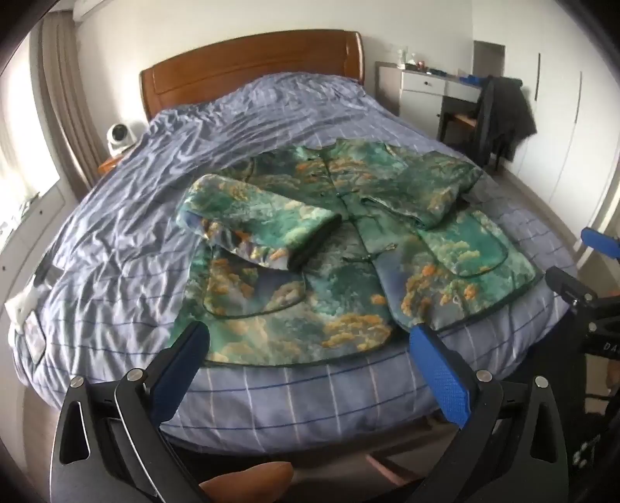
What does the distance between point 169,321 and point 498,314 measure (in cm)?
51.1

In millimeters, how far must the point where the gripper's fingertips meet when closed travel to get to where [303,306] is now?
166

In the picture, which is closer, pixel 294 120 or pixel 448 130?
pixel 294 120

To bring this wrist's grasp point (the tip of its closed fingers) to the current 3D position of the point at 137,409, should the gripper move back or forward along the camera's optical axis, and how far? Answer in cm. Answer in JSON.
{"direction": "back", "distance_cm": 8.1}

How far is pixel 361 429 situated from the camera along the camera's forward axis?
24.5 cm

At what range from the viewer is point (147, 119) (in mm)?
1470

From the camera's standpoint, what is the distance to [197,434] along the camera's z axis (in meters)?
0.23

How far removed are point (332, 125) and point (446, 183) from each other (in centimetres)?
64.8

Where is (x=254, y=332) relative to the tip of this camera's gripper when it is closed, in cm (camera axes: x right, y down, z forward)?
(-6.4, 5.4, 14.2)

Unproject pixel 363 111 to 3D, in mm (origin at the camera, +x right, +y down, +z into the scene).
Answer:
(295, -775, 1081)

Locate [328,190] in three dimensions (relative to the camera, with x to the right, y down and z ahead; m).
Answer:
(0.044, -0.147, 0.508)

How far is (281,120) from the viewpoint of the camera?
1.04 m

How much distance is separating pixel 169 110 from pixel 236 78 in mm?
573

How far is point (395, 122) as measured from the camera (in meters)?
0.94

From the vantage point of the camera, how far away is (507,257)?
0.965 ft

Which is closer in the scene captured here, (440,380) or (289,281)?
(440,380)

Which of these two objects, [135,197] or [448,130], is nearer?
[135,197]

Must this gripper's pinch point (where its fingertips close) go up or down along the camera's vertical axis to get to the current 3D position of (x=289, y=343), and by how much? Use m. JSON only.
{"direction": "down", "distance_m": 0.064}

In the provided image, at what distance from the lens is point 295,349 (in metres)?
0.26

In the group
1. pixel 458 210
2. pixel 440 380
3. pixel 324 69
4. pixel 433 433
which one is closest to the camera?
pixel 440 380

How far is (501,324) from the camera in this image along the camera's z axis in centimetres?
27.2

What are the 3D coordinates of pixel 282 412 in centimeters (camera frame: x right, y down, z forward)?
(-3.0, 18.6, 24.5)

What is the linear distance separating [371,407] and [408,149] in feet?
2.15

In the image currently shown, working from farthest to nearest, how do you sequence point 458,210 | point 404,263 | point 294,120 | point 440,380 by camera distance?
point 294,120 > point 458,210 > point 404,263 > point 440,380

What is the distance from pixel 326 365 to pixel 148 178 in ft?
2.84

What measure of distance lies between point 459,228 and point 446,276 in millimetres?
122

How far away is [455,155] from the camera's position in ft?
2.10
